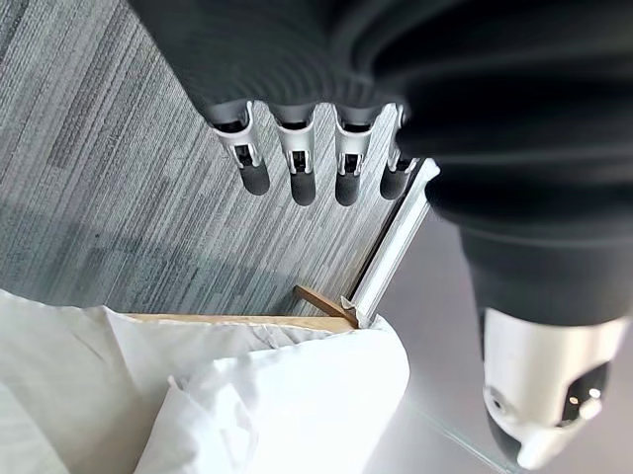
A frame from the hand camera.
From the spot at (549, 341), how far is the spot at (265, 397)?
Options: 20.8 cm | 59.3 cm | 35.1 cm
35.1 cm
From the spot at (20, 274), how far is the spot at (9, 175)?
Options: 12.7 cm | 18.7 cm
18.7 cm
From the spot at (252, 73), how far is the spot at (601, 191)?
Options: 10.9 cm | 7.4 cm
7.4 cm
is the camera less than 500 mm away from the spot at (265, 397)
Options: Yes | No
Yes
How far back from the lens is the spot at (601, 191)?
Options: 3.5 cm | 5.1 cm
5.1 cm
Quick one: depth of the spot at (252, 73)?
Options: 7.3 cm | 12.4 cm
7.3 cm
